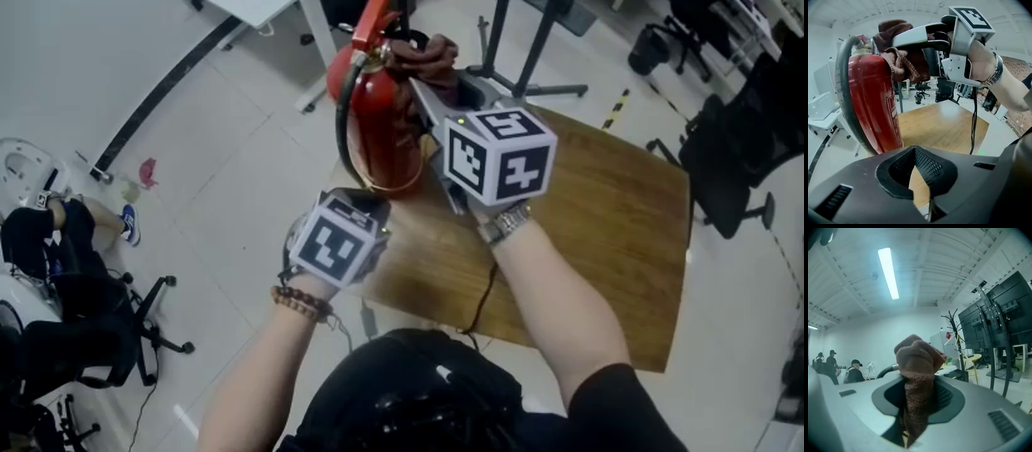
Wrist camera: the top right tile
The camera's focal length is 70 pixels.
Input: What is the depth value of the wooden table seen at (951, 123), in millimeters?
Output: The depth of the wooden table seen at (951, 123) is 529 millimeters.
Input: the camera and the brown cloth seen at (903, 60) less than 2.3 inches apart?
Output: No
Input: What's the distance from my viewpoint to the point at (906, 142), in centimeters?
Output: Measured from the camera, the point at (906, 142) is 36.9 centimeters away.
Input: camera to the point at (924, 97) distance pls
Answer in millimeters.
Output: The point at (924, 97) appears at a camera distance of 2608 millimeters.
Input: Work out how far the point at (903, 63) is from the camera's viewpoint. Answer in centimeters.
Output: The range from the camera to the point at (903, 63) is 10.9 centimeters.
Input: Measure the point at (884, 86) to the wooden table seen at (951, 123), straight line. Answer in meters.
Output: Going straight from the point at (884, 86) to the wooden table seen at (951, 123) covers 0.552 meters.
